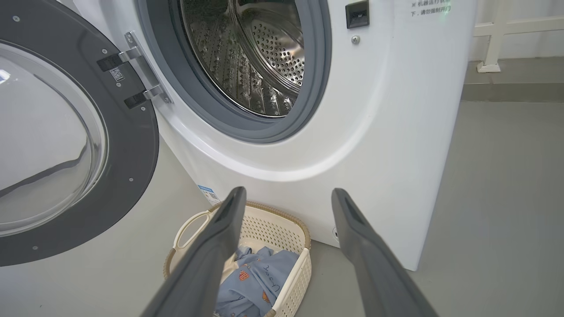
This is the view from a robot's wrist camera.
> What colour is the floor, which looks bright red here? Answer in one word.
Grey
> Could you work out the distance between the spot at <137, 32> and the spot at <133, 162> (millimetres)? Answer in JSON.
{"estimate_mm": 233}
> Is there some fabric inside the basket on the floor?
Yes, there is.
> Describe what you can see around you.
A white front-loading washing machine stands on a grey floor with its round door swung open, showing an empty-looking metal drum. Below it, a light-coloured basket holds some blue-grey fabric between my two dark gripper fingers. Part of a white railing is visible in the background at the upper right.
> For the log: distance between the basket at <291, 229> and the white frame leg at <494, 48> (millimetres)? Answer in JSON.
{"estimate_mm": 923}
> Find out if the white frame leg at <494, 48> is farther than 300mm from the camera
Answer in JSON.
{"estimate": true}
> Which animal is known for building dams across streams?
The beaver
